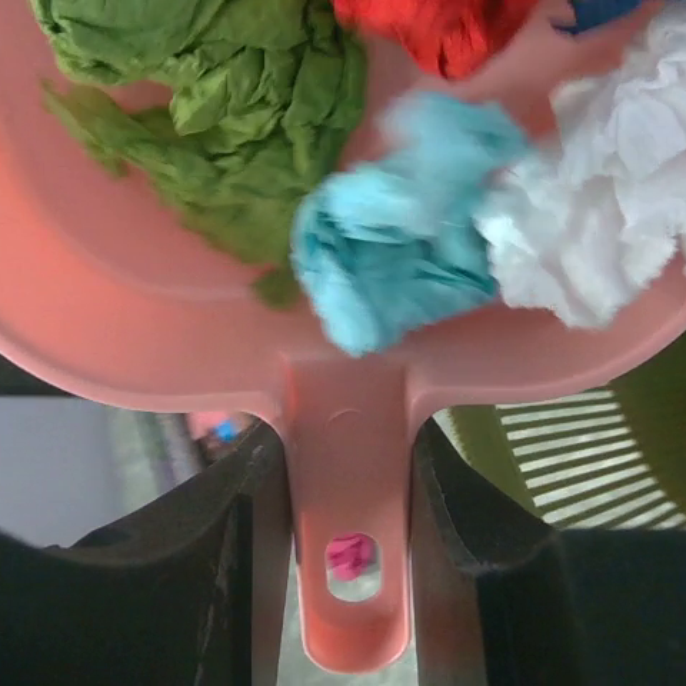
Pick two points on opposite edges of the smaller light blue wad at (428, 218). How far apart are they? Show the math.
Actual size: about 5.1 cm
Endpoints: (324, 327), (516, 126)
Size in pixels = sqrt((516 - 324)^2 + (327 - 126)^2) = 278 px
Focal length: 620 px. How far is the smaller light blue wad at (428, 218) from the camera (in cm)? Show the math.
Depth = focal length * actual size / size in pixels = 620 * 5.1 / 278 = 11.4 cm
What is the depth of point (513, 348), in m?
0.124
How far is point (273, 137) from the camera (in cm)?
12.1
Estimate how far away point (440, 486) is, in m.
0.093
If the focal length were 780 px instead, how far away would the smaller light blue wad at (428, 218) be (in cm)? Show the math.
Depth = focal length * actual size / size in pixels = 780 * 5.1 / 278 = 14.3 cm
